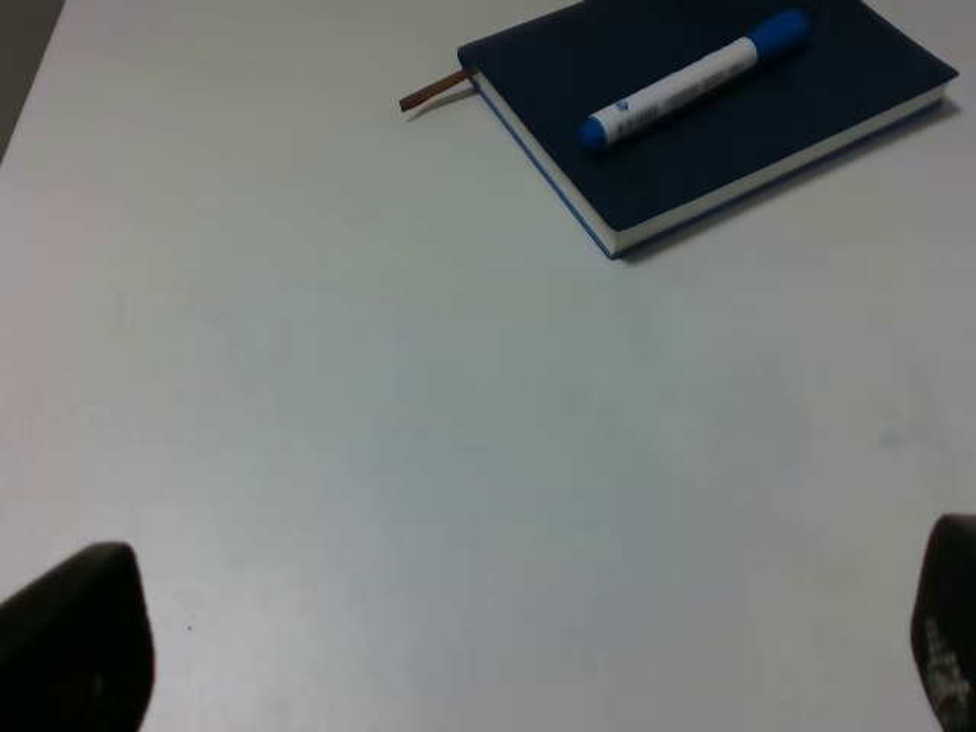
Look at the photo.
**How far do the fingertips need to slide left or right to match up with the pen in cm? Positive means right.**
14.1

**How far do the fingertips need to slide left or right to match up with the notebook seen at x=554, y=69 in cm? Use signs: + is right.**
3.0

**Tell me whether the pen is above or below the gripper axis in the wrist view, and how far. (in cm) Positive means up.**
4.6

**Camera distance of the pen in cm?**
47.7

